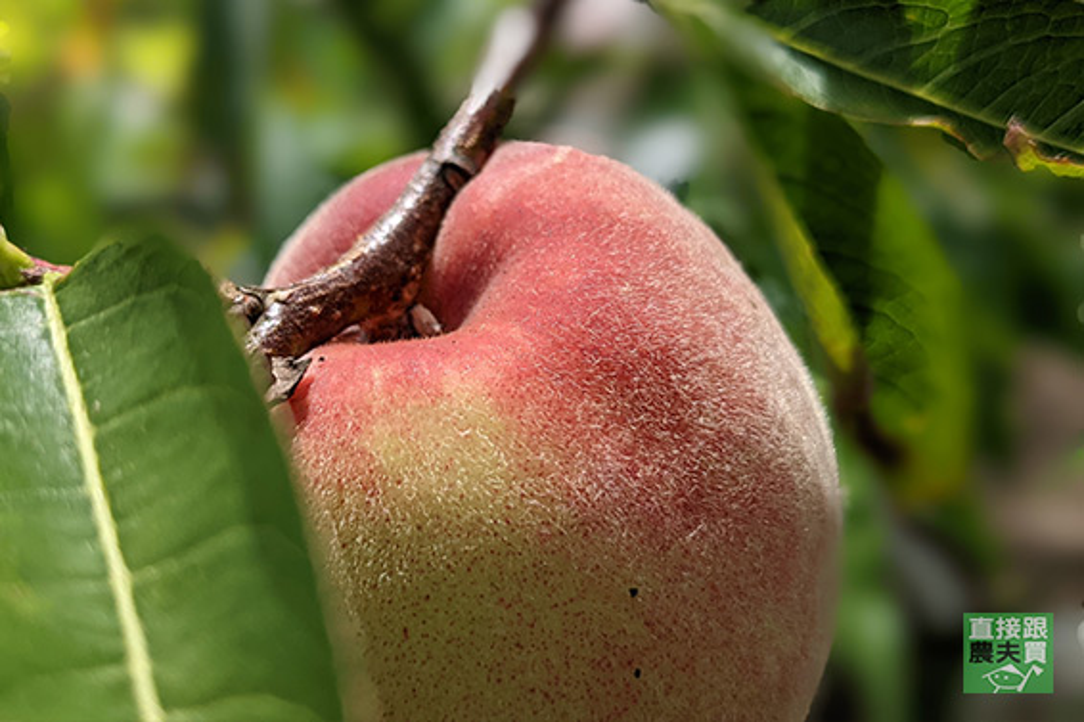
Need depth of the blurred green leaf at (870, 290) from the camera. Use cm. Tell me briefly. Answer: That's 29.0 cm.
